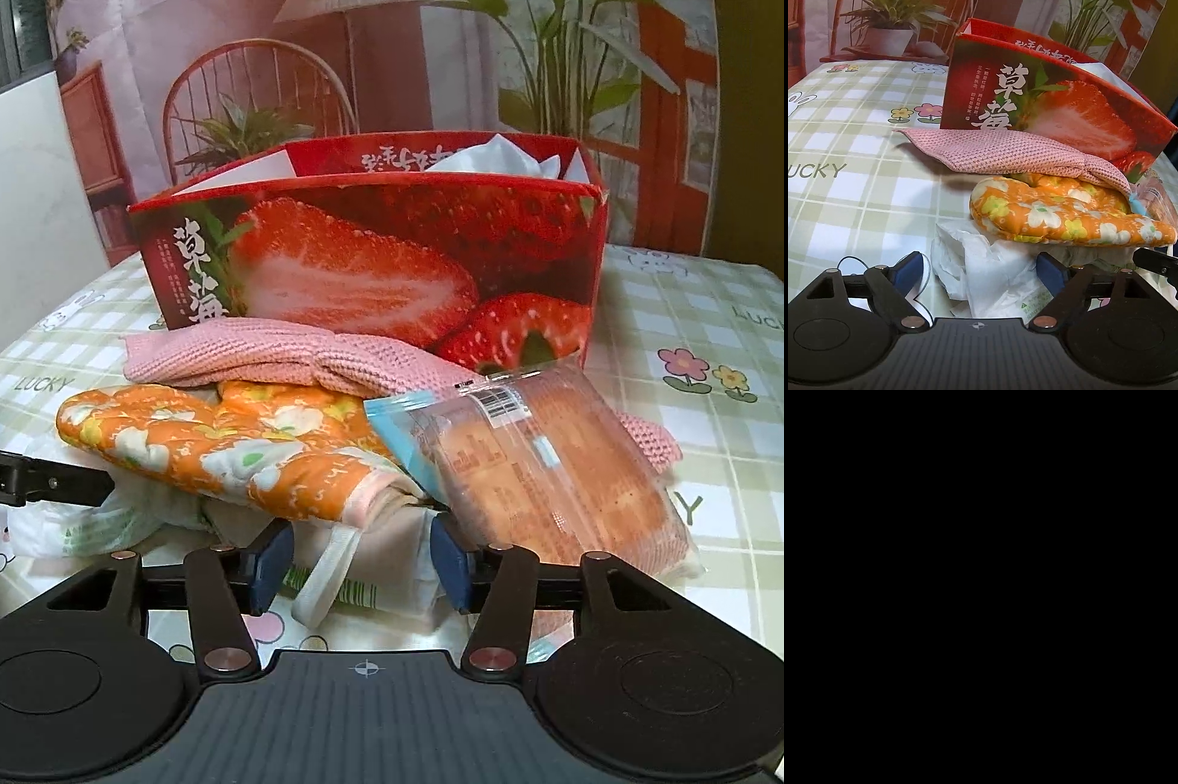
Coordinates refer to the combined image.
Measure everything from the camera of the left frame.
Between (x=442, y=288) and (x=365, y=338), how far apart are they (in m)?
0.052

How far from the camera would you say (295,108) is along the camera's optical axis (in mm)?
606

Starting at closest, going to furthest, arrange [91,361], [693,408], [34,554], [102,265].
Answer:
[34,554]
[693,408]
[91,361]
[102,265]

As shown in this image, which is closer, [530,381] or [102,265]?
[530,381]

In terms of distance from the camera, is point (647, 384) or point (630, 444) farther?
point (647, 384)

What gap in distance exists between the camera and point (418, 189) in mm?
204

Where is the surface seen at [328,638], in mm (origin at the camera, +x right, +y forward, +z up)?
(-24, 158, -97)

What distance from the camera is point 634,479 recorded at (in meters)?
0.155

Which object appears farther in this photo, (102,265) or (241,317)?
(102,265)

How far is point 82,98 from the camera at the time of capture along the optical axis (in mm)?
673

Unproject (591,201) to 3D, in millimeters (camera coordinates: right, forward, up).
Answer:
(90, 176, 86)

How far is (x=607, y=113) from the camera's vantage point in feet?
1.496

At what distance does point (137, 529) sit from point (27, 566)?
0.325 ft

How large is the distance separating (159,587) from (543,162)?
41.7 cm

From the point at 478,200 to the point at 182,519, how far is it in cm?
20.2

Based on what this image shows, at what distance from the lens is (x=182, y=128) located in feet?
2.246

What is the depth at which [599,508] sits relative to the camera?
0.147 meters

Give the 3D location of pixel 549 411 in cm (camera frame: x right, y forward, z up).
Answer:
(6.6, 18.0, -0.8)

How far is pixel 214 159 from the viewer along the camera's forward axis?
28.03 inches

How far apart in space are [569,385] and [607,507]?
0.064 meters

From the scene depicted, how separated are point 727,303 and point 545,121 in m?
0.331

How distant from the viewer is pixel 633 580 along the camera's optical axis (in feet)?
0.242

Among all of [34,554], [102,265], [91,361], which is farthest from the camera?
[102,265]
